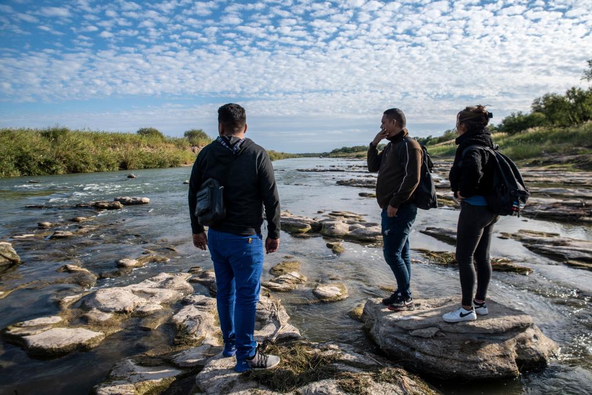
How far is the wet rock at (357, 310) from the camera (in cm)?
490.2
